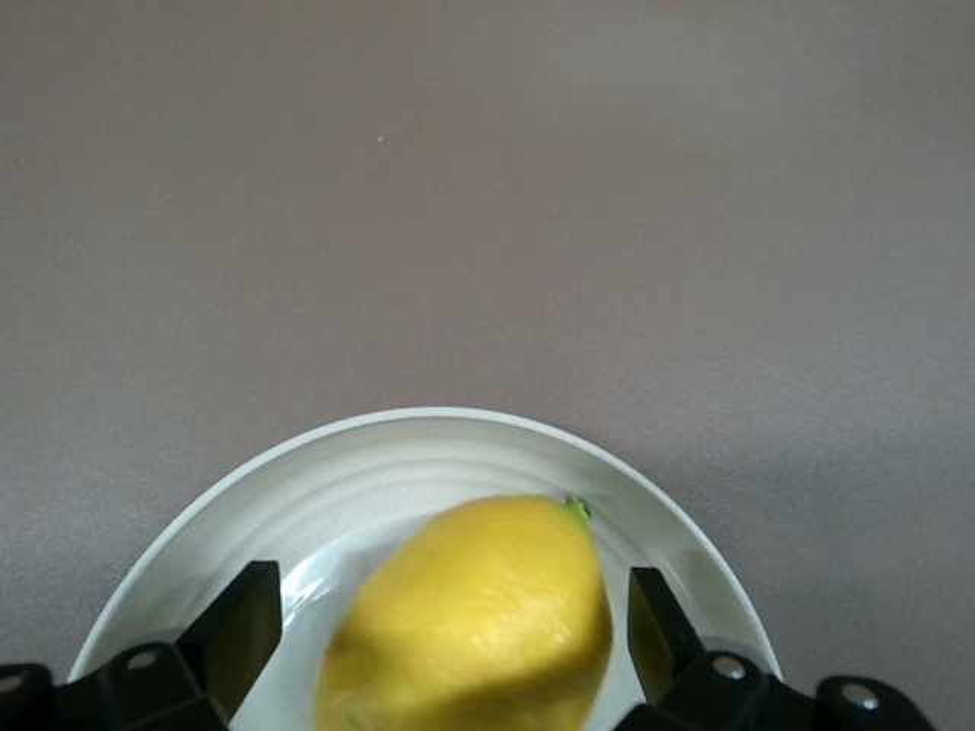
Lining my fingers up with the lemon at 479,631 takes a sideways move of 0.8 cm right.
